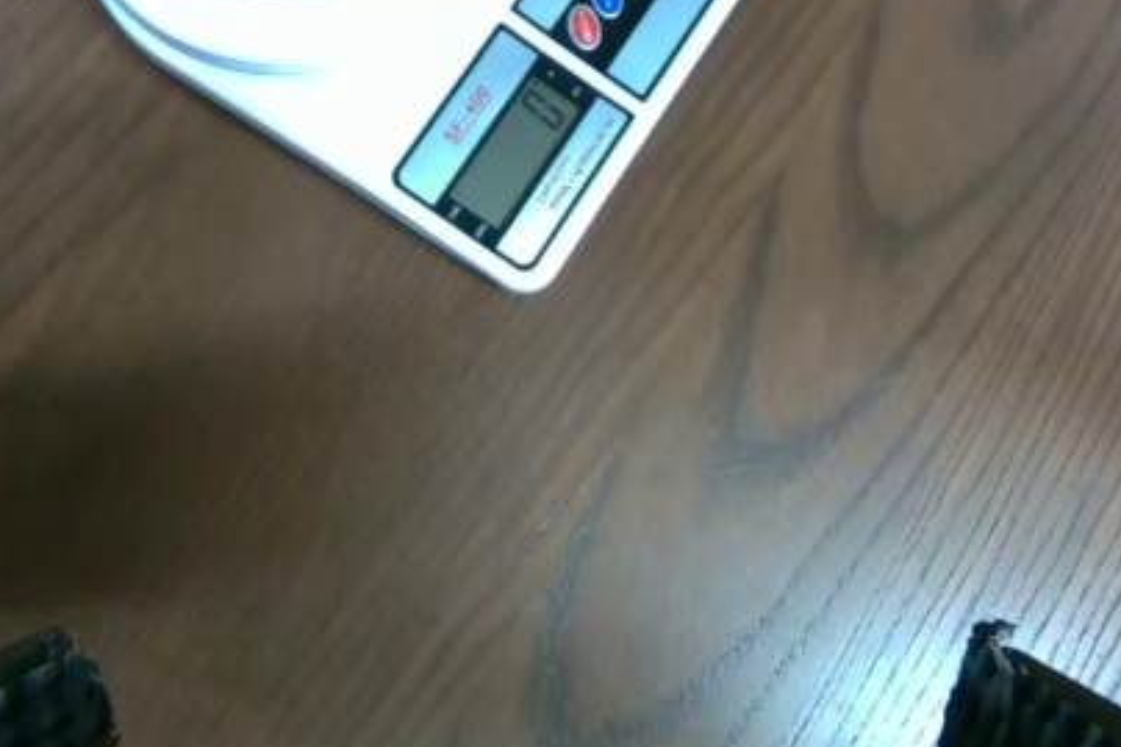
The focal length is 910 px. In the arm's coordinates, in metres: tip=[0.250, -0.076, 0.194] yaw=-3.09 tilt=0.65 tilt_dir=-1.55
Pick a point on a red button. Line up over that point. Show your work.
Red button: at (584, 18)
Spot straight below the gripper: (512, 604)
Offset right in the image ≈ 0.021 m
Offset up in the image ≈ 0.196 m
Image right, in the arm's axes = (cos(yaw), sin(yaw)) = (cos(-3.09), sin(-3.09)) = (-0.999, -0.052)
Image up, in the arm's axes = (-sin(yaw), cos(yaw)) = (0.052, -0.999)
Move = offset right × image right + offset up × image up = 0.021 × (-0.999, -0.052) + 0.196 × (0.052, -0.999) = (-0.011, -0.197) m
New position = tip + move = (0.250, -0.076) + (-0.011, -0.197) = (0.239, -0.273) m
Length of the move = √((-0.011)² + (-0.197)²) = 0.197 m
Lined up to begin with (within 0.02 m)? 0.197 ≥ 0.02, so no
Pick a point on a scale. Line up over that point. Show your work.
Scale: at (464, 76)
Spot straight below the gripper: (512, 604)
Offset right in the image ≈ -0.018 m
Offset up in the image ≈ 0.172 m
Image right, in the arm's axes = (cos(yaw), sin(yaw)) = (cos(-3.09), sin(-3.09)) = (-0.999, -0.052)
Image up, in the arm's axes = (-sin(yaw), cos(yaw)) = (0.052, -0.999)
Move = offset right × image right + offset up × image up = -0.018 × (-0.999, -0.052) + 0.172 × (0.052, -0.999) = (0.027, -0.171) m
New position = tip + move = (0.250, -0.076) + (0.027, -0.171) = (0.277, -0.247) m
Length of the move = √(0.027² + (-0.171)²) = 0.173 m
Lined up to begin with (within 0.02 m)? 0.173 ≥ 0.02, so no
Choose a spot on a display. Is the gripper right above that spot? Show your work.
Display: at (534, 126)
Spot straight below the gripper: (512, 604)
Offset right in the image ≈ 0.005 m
Offset up in the image ≈ 0.157 m
Image right, in the arm's axes = (cos(yaw), sin(yaw)) = (cos(-3.09), sin(-3.09)) = (-0.999, -0.052)
Image up, in the arm's axes = (-sin(yaw), cos(yaw)) = (0.052, -0.999)
Move = offset right × image right + offset up × image up = 0.005 × (-0.999, -0.052) + 0.157 × (0.052, -0.999) = (0.003, -0.157) m
New position = tip + move = (0.250, -0.076) + (0.003, -0.157) = (0.253, -0.233) m
Length of the move = √(0.003² + (-0.157)²) = 0.157 m
Lined up (within 0.02 m)? 0.157 ≥ 0.02, so no
